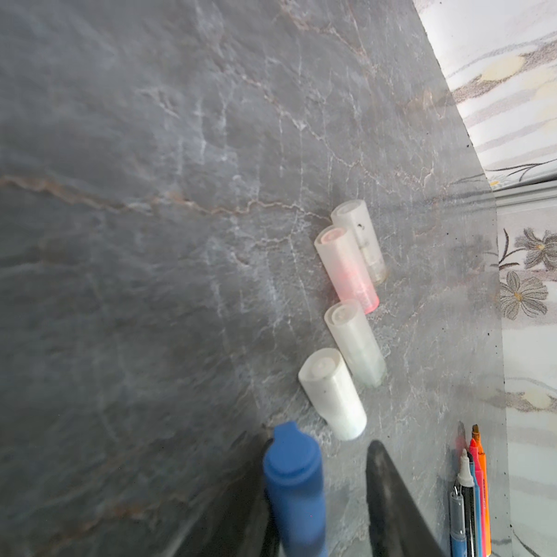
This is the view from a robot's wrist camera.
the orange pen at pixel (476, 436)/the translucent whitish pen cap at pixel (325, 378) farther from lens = the orange pen
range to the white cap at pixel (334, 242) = 12 centimeters
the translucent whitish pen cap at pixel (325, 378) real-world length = 3 centimeters
